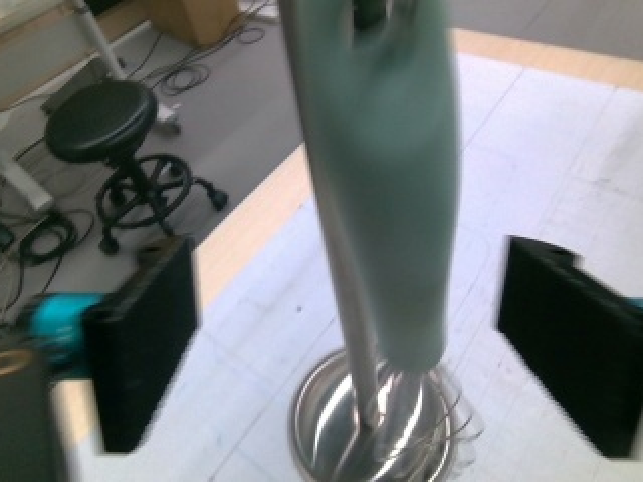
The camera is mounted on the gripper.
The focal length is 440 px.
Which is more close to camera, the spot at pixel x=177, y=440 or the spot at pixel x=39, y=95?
the spot at pixel x=177, y=440

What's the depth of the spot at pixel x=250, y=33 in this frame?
Depth: 2.20 m.

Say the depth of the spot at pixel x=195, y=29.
Approximately 2.08 m.

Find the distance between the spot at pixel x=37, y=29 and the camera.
I'd estimate 1.56 m.

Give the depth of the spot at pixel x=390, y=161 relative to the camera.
Depth: 0.13 m.

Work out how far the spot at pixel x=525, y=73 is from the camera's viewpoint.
Roughly 0.67 m from the viewpoint.

